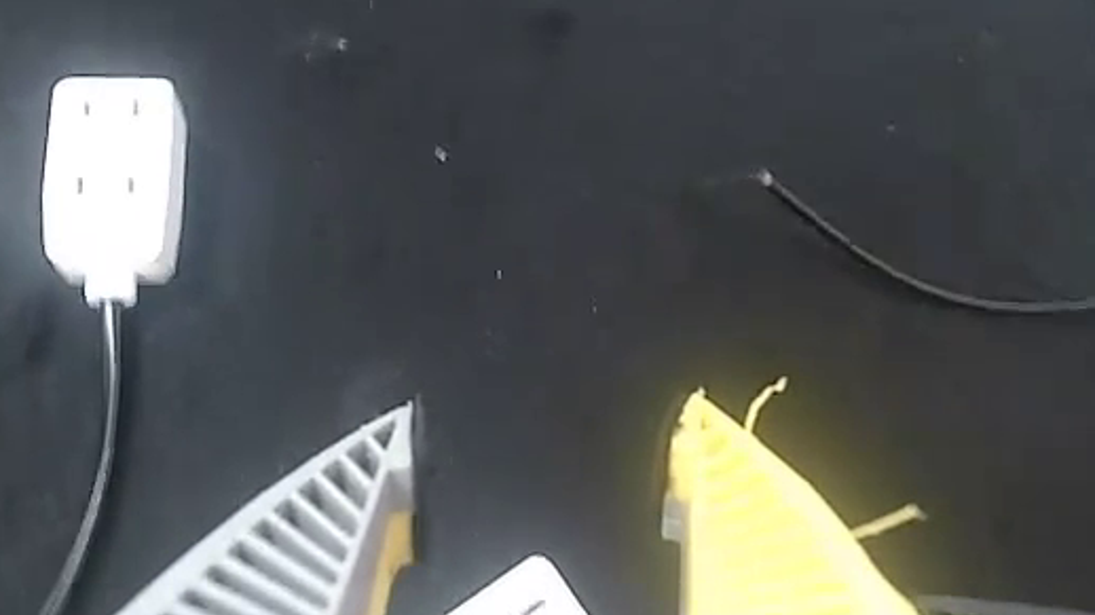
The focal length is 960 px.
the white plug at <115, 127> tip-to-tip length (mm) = 62
